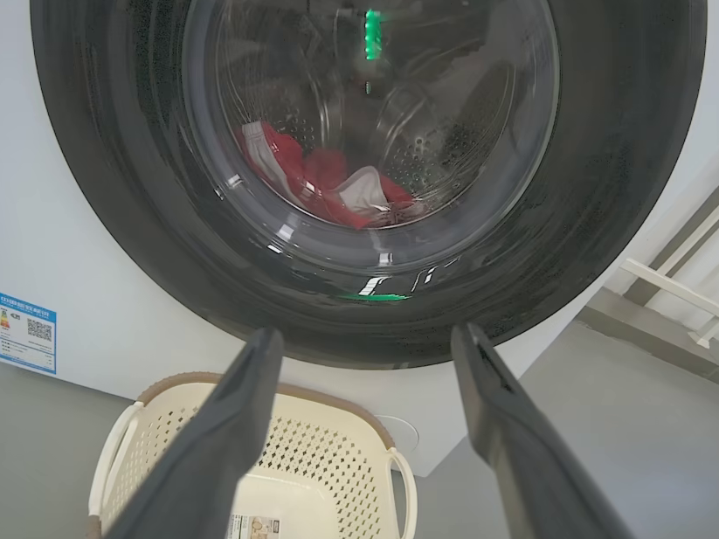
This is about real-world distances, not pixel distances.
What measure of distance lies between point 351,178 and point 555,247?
8.47 inches

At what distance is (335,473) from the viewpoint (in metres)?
0.52

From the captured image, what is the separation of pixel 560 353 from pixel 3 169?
112.8cm

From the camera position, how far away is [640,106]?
0.929 ft

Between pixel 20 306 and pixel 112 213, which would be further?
pixel 20 306

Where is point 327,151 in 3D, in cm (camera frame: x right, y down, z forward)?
(-3.2, -11.9, 43.1)

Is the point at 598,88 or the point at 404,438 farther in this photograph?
the point at 404,438

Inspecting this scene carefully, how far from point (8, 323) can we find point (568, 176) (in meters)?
0.56

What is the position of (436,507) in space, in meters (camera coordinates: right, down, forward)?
(0.107, 0.330, 0.585)

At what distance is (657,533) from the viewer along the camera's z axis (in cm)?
71.3

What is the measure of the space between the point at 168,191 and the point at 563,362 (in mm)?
1013

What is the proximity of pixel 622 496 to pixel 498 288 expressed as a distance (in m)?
0.66

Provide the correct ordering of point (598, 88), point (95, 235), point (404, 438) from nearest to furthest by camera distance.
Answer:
point (598, 88) < point (95, 235) < point (404, 438)

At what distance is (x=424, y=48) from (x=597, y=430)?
0.88 meters

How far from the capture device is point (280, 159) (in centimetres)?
42.8

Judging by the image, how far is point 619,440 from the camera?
88.2 cm

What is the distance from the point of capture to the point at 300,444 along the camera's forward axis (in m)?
0.52

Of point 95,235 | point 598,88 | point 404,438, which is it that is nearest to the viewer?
point 598,88

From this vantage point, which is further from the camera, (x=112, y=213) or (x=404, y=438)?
(x=404, y=438)

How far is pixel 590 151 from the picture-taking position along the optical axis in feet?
1.01

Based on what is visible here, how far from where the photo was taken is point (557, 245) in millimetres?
343

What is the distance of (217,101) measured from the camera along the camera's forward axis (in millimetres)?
368

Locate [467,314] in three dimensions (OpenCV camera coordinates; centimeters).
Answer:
(9.8, 4.1, 37.9)
